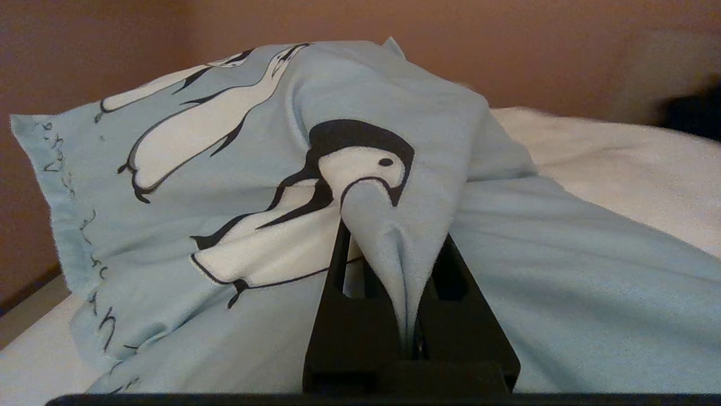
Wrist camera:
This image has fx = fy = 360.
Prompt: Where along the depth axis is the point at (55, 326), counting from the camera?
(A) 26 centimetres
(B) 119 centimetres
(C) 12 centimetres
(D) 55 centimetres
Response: D

